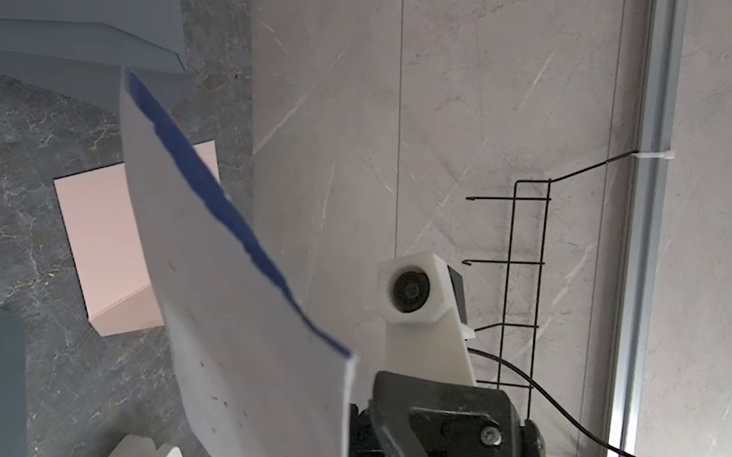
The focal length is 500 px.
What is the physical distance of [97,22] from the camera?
0.414 metres

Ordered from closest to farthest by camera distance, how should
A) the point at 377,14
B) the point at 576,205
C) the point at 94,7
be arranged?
the point at 94,7 < the point at 576,205 < the point at 377,14

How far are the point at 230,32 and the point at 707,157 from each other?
0.558 meters

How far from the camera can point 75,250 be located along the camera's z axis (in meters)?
0.385

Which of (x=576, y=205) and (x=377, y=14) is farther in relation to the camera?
(x=377, y=14)

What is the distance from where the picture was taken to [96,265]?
407 mm

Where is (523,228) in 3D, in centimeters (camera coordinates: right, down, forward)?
(19.8, 0.4, 65.0)

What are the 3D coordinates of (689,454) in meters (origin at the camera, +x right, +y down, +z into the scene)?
(0.390, 0.259, 0.600)

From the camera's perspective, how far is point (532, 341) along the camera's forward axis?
0.650 meters

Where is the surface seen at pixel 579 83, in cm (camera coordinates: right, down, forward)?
(24.7, -15.4, 62.3)

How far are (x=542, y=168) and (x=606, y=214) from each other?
0.090 metres

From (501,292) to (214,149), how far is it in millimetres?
398

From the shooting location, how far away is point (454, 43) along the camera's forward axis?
664 millimetres

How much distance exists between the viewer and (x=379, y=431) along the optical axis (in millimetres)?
138

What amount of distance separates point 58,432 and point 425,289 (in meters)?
0.328

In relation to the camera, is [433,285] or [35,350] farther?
[35,350]

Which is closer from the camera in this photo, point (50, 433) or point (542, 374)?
point (50, 433)

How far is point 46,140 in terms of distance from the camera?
1.200 feet

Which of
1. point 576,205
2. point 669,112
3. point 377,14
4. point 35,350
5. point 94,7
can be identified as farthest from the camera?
point 377,14

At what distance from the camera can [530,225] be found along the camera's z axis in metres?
0.646

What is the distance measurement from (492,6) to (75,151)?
0.499 metres

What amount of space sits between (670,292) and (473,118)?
30.4cm

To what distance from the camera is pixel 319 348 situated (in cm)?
7.8
